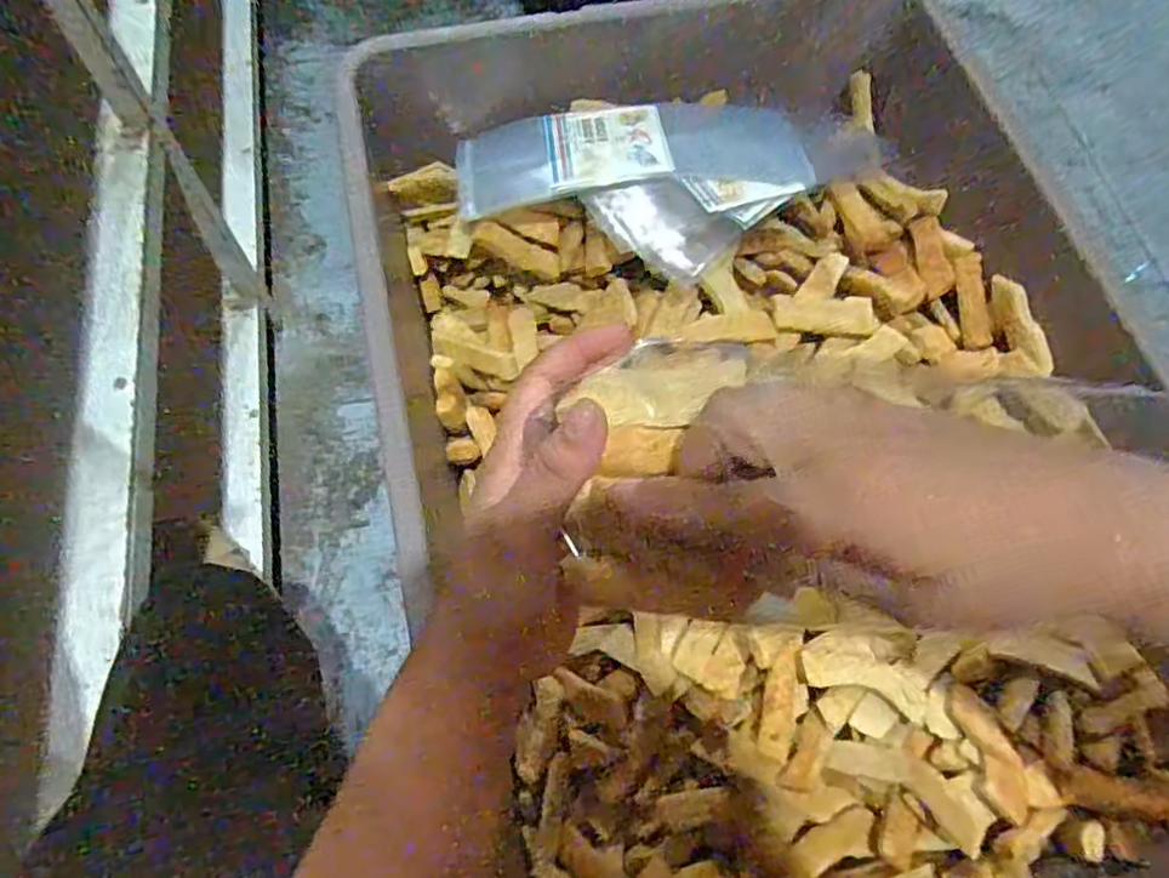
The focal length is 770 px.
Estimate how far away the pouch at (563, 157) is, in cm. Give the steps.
Edges: (456, 180), (663, 128)
Physical size ≈ 13.8 cm
Size in the image = √((663 - 456)² + (180 - 128)²) = 213 px
Distance = focal length × physical size / size in the image = 770 × 13.8 / 213 = 49.9 cm
